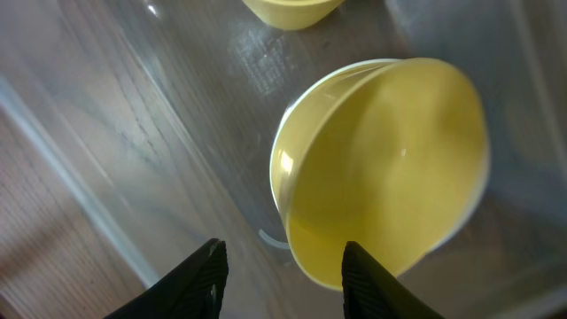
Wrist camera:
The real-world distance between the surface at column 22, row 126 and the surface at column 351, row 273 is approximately 24.2 centimetres.
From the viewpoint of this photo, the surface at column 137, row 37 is 18.7 centimetres away.
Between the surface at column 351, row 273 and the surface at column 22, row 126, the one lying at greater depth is the surface at column 22, row 126.
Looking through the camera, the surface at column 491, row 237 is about 22.7 centimetres away.
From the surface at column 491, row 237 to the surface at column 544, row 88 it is 11.7 centimetres.
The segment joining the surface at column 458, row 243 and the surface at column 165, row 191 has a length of 23.3 centimetres.
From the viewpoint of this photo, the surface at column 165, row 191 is 21.5 centimetres away.
